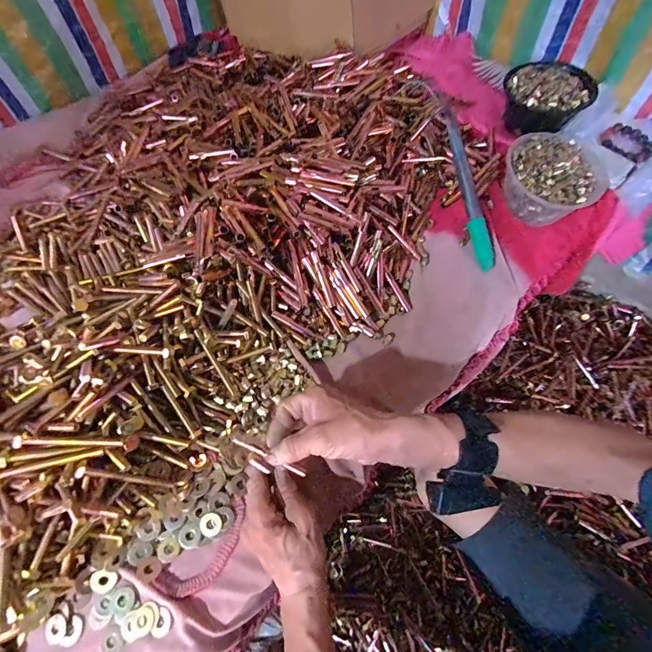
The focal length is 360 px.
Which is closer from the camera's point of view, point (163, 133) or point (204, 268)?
point (204, 268)

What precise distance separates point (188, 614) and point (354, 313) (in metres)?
0.403

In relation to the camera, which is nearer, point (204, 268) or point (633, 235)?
point (204, 268)

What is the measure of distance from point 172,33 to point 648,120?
3.594 feet

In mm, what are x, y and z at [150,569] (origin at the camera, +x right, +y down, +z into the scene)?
(-194, 269, 401)

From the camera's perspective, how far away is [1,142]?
0.718 meters

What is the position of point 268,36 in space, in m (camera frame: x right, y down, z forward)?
(-0.143, -0.724, 0.907)

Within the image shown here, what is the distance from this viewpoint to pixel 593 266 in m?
0.963

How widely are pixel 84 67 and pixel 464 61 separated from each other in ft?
2.885

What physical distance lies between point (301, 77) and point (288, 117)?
11.5cm

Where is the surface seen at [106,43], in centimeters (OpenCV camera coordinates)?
(-49.5, -63.8, 82.0)

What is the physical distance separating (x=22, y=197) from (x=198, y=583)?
2.390ft

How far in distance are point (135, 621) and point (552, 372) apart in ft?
3.041

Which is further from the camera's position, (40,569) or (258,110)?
(258,110)

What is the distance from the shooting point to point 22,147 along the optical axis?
0.720 meters

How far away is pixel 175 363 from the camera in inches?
18.69

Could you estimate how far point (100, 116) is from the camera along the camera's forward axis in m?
0.769

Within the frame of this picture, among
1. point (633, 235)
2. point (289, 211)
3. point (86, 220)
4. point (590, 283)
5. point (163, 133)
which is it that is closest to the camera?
point (289, 211)

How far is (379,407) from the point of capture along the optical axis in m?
0.485

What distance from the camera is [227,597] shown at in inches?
15.45

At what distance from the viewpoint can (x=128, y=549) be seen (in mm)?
404

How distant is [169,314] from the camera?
0.489 metres

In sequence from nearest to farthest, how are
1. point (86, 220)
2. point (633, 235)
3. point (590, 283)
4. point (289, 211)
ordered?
1. point (289, 211)
2. point (86, 220)
3. point (633, 235)
4. point (590, 283)
